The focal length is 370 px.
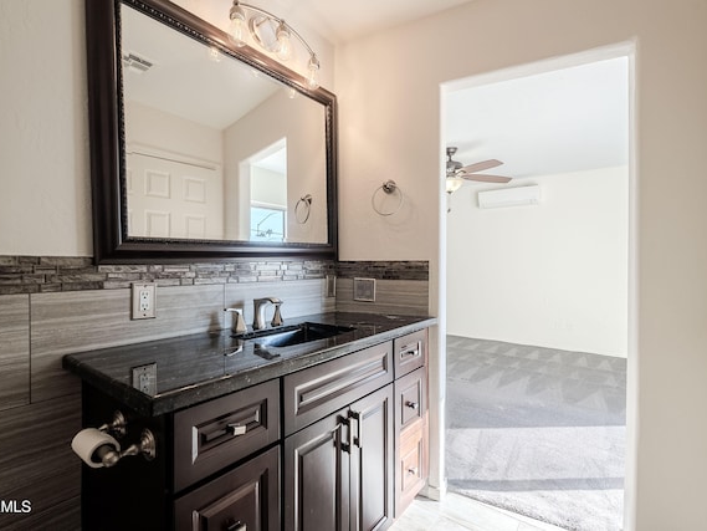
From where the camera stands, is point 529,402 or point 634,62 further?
point 529,402

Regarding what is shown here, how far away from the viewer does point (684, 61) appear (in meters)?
1.42

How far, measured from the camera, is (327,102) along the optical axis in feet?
6.81

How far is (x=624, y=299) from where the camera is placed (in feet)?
15.2

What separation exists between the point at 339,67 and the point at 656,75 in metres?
1.48

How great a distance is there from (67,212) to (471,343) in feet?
16.6

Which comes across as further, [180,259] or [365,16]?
[365,16]

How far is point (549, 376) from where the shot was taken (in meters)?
3.87

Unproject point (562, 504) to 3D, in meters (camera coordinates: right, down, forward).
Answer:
(1.02, 1.17, 1.85)

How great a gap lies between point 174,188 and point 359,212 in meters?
1.03

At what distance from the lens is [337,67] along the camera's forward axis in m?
2.16

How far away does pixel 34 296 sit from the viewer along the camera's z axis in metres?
0.99

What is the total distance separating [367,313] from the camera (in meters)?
2.03

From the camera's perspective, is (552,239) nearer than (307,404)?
No

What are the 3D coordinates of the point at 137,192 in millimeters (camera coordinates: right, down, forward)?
(-743, -251, 1239)

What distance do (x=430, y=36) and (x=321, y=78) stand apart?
23.9 inches

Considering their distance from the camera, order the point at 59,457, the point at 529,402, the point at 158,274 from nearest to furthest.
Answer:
the point at 59,457 → the point at 158,274 → the point at 529,402

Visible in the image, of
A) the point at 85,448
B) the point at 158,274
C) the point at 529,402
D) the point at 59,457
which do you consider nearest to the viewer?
the point at 85,448

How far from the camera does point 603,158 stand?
4.26 meters

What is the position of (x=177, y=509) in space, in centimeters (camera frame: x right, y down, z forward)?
(-38, 53, 79)

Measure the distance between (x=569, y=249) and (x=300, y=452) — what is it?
193 inches

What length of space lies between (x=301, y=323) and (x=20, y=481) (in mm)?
1068

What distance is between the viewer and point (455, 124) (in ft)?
10.3
